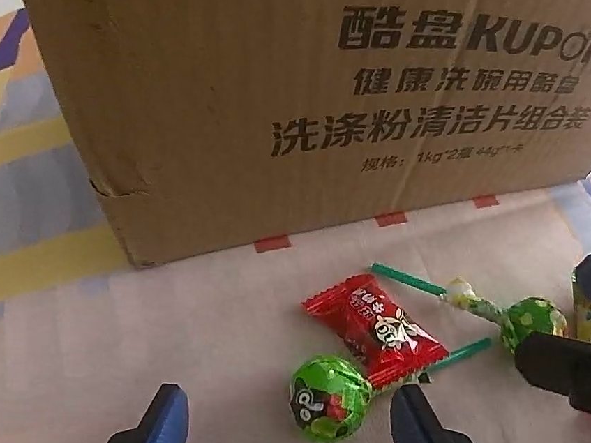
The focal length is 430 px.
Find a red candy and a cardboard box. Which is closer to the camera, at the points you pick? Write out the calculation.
Red candy: at (377, 330), depth ≈ 13.1 cm
Cardboard box: at (292, 21), depth ≈ 8.1 cm
Depths: 8.1 < 13.1
Closer to the camera: cardboard box
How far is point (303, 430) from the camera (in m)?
0.117
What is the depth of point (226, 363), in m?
0.139
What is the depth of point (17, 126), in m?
0.198
